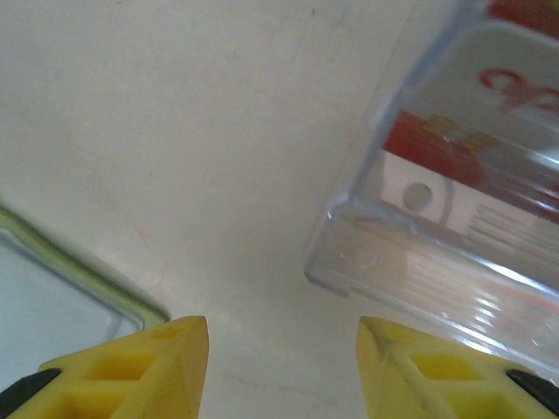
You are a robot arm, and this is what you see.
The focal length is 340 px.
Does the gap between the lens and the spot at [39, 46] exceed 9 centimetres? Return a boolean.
True
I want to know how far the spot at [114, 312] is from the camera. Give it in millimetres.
132 millimetres or so.
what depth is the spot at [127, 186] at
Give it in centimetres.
Its depth is about 12.4 centimetres.
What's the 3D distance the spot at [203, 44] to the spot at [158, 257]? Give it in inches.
It's about 3.0 inches.
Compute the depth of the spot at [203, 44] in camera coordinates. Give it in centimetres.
11.2 centimetres, roughly.
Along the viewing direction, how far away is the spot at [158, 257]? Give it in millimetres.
It's roughly 126 millimetres from the lens.
